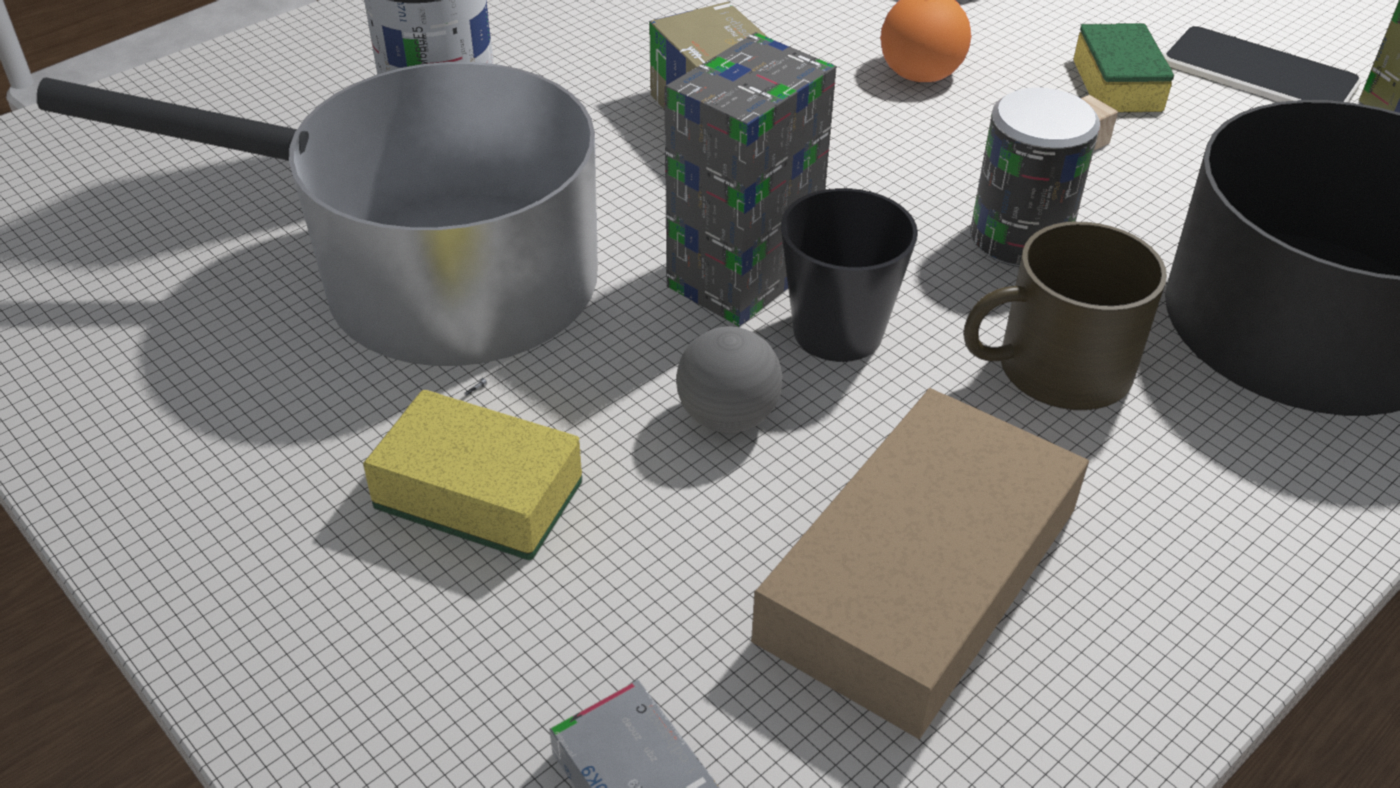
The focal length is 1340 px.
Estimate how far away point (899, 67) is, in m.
1.14
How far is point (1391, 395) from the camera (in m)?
0.86
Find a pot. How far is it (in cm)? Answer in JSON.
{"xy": [422, 176], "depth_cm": 101.0}
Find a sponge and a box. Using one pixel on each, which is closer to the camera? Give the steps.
Sponge: at (1123, 66), depth ≈ 111.7 cm
Box: at (918, 559), depth ≈ 72.2 cm
Depths: 72.2 < 111.7
Answer: box
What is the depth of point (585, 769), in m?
0.65
